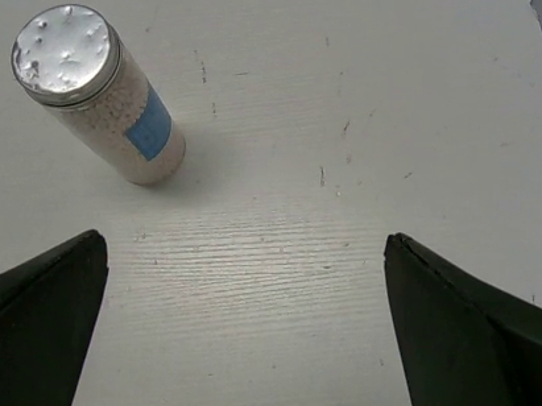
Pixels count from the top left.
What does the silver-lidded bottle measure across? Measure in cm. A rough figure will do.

My estimate is 5 centimeters.

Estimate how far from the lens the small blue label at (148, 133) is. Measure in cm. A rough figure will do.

I'd say 34 centimeters.

